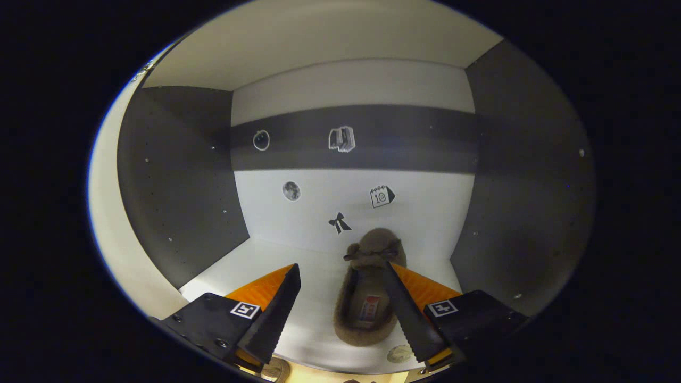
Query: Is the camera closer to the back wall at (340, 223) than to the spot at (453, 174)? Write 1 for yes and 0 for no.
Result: 0
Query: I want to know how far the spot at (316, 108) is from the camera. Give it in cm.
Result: 25.6
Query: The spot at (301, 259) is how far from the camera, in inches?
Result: 13.2
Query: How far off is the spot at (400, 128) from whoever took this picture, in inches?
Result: 9.3
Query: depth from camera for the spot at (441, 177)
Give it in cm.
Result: 24.3
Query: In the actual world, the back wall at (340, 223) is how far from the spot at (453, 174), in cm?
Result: 23.0
